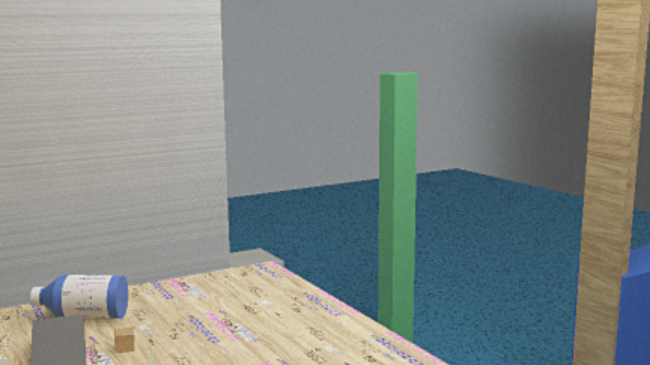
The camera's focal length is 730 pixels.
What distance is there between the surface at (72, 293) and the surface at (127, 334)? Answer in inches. approx. 6.0 in
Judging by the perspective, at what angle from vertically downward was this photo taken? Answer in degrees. approx. 78°
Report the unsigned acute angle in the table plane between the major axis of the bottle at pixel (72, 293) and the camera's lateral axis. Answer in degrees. approx. 1°
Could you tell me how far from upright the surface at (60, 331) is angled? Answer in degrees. approx. 73°
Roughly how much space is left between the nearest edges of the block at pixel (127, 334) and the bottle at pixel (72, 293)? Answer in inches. approx. 3.0 in
